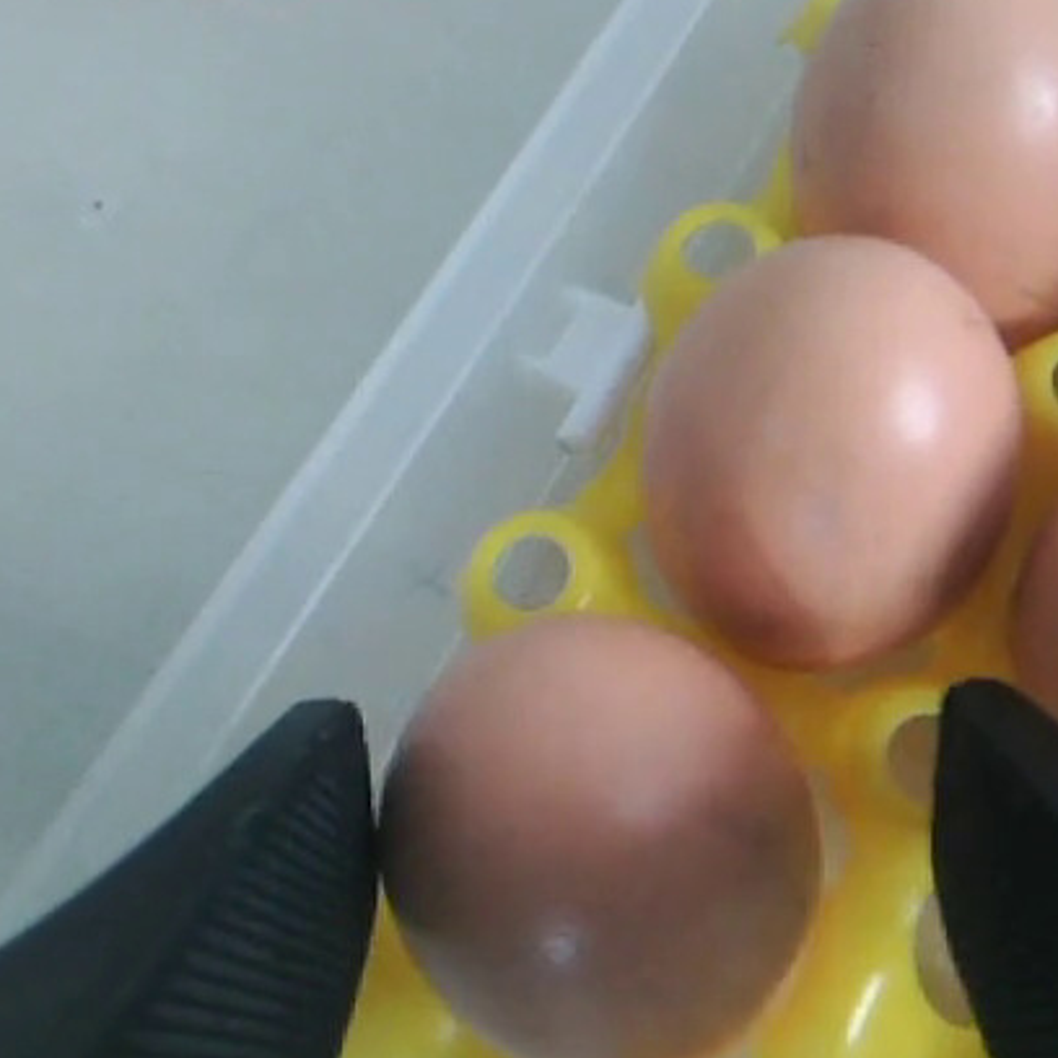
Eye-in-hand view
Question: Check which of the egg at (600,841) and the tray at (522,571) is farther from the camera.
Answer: the tray

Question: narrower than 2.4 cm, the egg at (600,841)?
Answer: no

